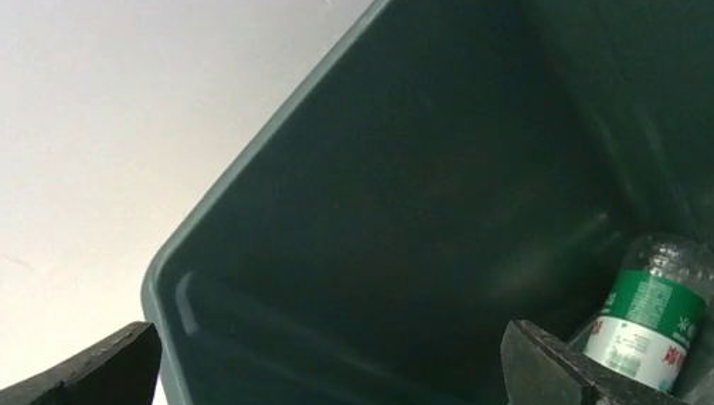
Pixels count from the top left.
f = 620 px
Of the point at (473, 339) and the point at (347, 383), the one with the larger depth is the point at (473, 339).
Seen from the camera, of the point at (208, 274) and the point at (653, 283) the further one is the point at (653, 283).
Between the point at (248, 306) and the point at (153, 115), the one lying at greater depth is the point at (153, 115).
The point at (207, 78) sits 0.400 metres from the camera.
